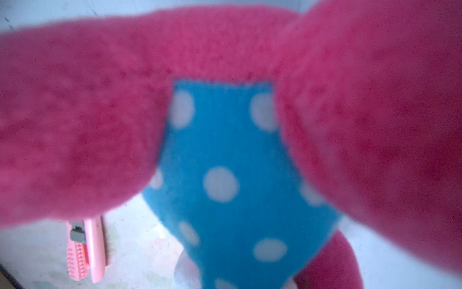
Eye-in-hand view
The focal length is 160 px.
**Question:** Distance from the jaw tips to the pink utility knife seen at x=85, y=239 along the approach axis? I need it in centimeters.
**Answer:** 3.7 centimeters

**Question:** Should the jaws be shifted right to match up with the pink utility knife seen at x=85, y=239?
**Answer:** no

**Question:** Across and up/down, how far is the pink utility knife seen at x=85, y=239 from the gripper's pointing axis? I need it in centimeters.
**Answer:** 13.3 centimeters left, 4.4 centimeters down

